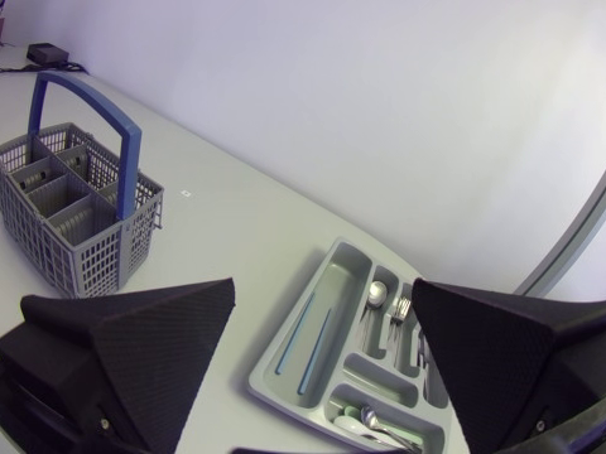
viewer distance to pixel x=561, y=228 = 649 millimeters.
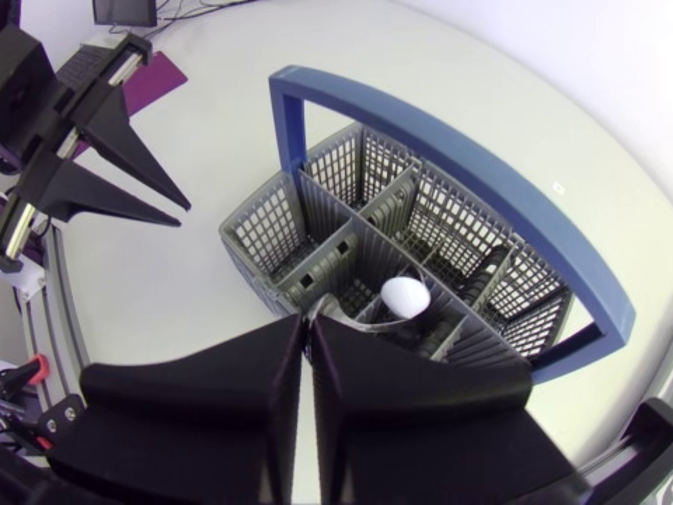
viewer distance to pixel x=335, y=258 = 227 millimeters.
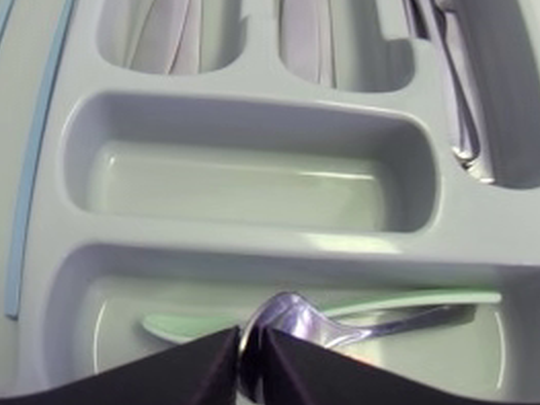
viewer distance to pixel x=134, y=157 = 173 millimeters.
